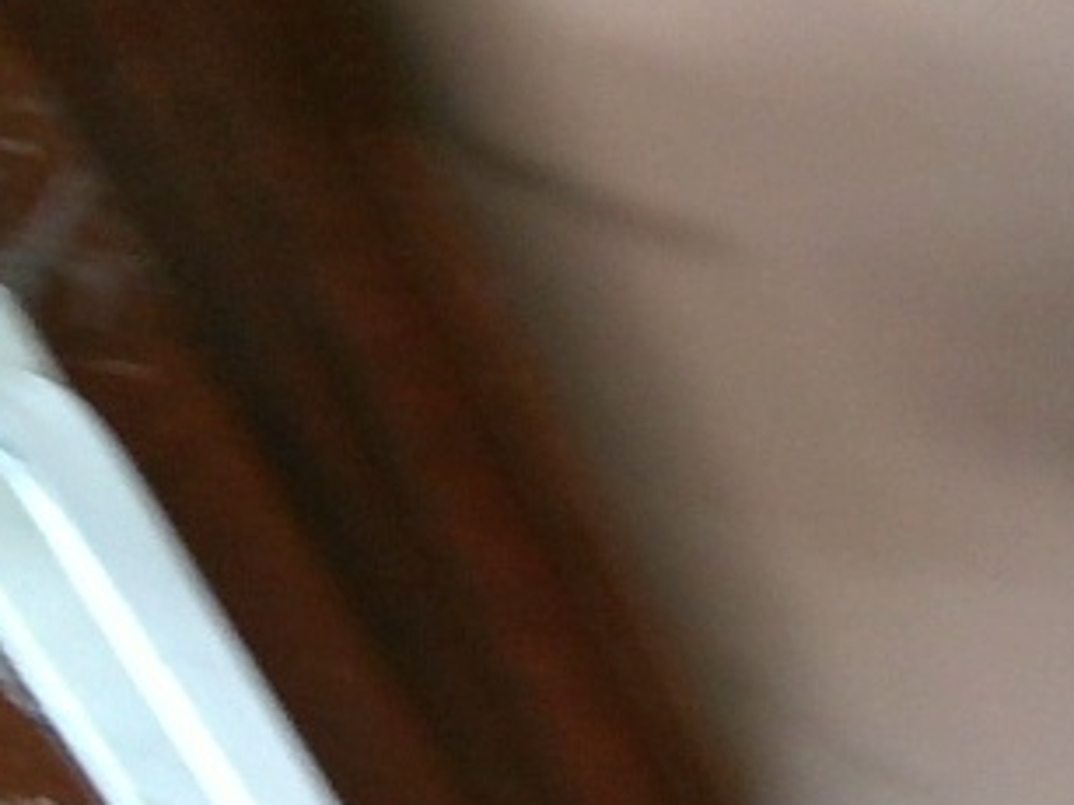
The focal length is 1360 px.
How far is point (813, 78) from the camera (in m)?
0.293
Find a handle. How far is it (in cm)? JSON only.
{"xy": [145, 701], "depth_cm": 26.5}
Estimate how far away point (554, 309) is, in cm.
39.9
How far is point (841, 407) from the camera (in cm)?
34.6
